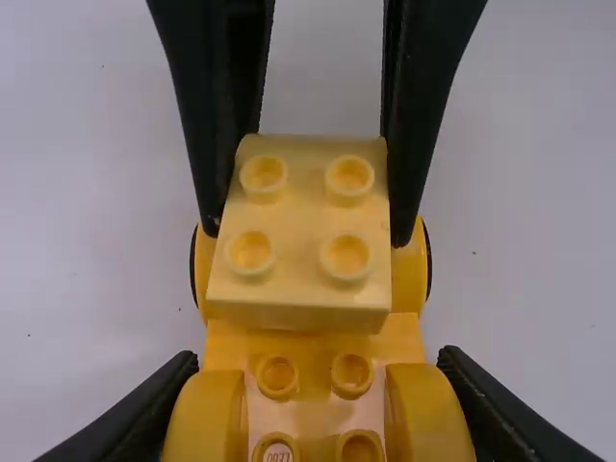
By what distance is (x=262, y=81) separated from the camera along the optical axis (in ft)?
0.332

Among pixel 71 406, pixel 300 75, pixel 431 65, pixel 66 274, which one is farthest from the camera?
pixel 300 75

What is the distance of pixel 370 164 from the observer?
0.079 metres

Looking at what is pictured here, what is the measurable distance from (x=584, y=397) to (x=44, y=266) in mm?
168

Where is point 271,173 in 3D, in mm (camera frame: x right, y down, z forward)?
(-9, -13, 77)

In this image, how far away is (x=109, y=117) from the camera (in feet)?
0.524

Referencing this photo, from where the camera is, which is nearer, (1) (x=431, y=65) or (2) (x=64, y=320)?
(1) (x=431, y=65)

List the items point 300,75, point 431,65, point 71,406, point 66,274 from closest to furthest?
1. point 431,65
2. point 71,406
3. point 66,274
4. point 300,75

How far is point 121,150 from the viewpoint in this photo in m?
0.150

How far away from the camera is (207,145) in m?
0.070

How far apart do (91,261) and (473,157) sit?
143 millimetres

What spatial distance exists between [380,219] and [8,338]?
116mm

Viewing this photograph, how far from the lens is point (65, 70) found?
0.581ft

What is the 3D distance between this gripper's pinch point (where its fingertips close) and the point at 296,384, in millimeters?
15

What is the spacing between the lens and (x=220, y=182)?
0.244 ft

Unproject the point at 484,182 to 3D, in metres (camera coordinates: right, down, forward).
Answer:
(0.063, -0.019, 0.139)

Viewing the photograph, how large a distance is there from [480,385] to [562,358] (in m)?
0.053

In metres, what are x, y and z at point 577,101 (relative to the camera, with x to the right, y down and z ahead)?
(0.113, -0.058, 0.162)

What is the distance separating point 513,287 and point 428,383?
60mm

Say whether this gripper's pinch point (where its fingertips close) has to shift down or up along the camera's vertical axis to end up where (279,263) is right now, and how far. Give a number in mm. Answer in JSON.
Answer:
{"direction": "up", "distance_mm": 29}

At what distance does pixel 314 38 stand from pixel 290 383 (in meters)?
0.167

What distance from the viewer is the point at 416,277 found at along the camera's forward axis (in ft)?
0.295

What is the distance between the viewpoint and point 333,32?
190 millimetres

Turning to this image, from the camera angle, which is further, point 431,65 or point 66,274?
point 66,274

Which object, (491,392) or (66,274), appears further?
(66,274)

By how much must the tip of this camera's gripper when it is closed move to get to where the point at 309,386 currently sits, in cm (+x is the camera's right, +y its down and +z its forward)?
(-0.2, -0.1, -1.3)

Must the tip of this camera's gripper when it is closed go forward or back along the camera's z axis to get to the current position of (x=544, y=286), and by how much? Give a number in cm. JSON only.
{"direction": "forward", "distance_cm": 2.3}
